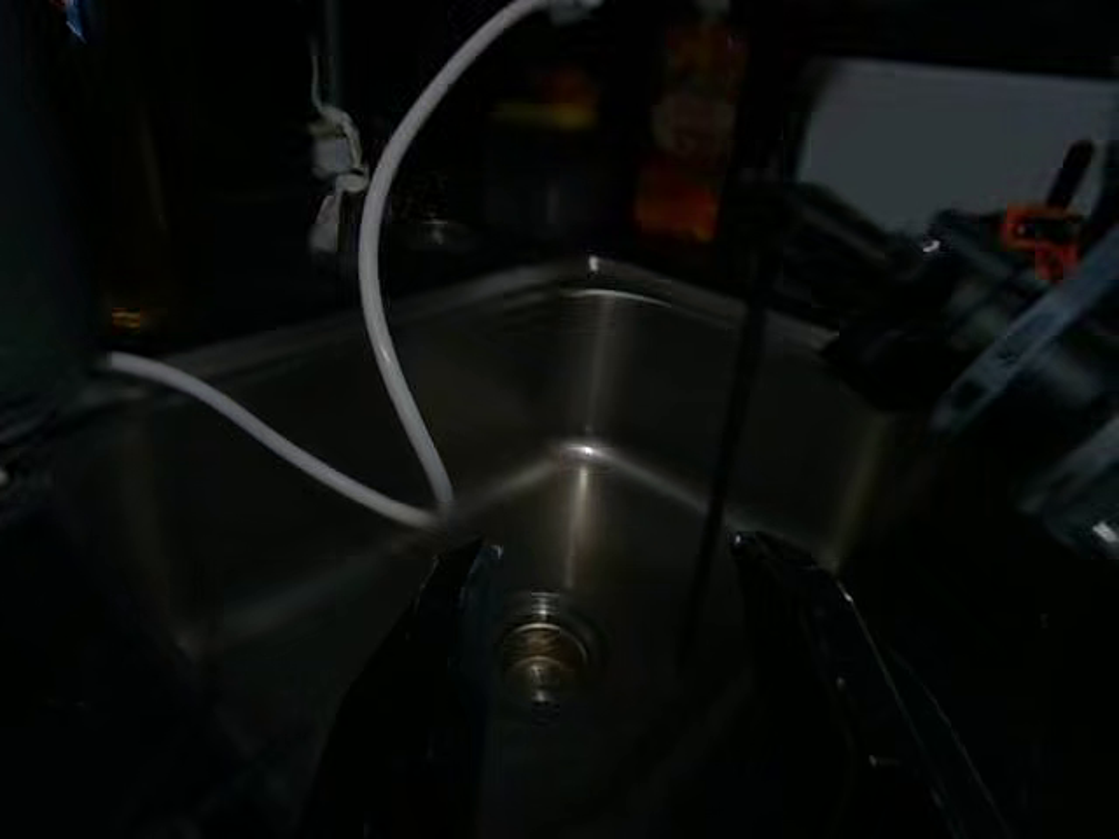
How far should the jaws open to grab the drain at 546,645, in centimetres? approximately 7.5cm
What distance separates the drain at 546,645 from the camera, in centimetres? approximately 54.3cm
